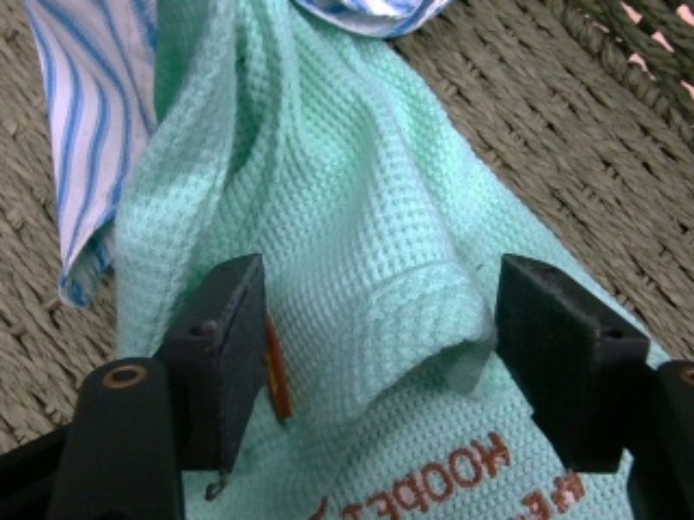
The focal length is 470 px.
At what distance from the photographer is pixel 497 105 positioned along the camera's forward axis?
5.34 inches

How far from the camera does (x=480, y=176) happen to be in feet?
0.414

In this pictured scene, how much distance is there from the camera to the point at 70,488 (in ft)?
0.160

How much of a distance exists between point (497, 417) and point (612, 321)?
0.039 metres

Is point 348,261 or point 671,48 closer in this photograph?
point 348,261

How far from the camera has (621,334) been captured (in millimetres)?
68

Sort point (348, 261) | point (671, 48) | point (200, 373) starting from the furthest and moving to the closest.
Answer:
point (671, 48), point (348, 261), point (200, 373)

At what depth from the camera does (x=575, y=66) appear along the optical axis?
0.452ft

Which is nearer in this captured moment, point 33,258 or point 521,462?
point 521,462

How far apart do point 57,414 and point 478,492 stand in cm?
11.1

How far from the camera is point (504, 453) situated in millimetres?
98

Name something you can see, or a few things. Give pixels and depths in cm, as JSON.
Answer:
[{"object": "striped cloth", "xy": [90, 120], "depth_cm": 12.8}, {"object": "towel", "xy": [337, 217], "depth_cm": 9.7}]

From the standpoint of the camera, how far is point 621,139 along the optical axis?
0.135 meters

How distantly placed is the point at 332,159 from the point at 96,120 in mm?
73

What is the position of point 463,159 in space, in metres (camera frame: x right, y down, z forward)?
(0.031, -0.027, 0.125)

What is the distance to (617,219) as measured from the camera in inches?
5.20

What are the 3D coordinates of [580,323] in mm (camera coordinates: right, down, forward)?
(35, 10, 71)

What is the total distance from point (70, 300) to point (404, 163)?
96mm
